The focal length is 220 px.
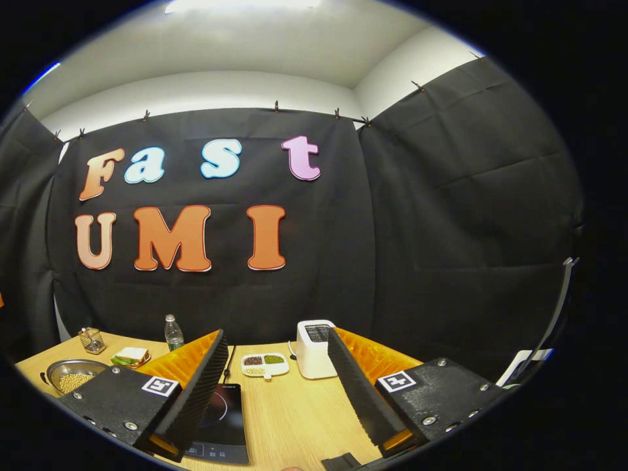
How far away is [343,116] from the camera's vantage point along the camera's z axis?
119.1cm

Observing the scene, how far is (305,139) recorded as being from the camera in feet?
3.411

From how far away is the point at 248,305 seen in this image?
2.792 feet

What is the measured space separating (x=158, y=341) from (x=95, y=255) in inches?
22.98

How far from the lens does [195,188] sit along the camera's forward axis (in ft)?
2.642

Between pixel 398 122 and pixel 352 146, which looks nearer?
pixel 398 122

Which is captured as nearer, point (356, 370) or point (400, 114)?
point (356, 370)

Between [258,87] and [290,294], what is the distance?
1.528 metres

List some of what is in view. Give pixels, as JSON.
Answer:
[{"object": "table", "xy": [298, 419]}, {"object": "cooktop", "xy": [223, 419]}]

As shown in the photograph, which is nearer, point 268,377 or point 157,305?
point 268,377

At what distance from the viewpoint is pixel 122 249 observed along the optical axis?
2.117ft

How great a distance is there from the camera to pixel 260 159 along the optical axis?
0.939 metres

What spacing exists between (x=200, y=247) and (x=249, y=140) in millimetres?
637

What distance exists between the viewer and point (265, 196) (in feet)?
3.058

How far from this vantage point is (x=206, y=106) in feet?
3.037

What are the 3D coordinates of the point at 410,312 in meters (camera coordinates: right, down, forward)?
(0.457, 0.382, 0.827)

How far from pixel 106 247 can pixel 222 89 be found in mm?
1301

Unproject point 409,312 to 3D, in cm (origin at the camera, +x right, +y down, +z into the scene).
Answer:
(45.4, 38.4, 83.5)
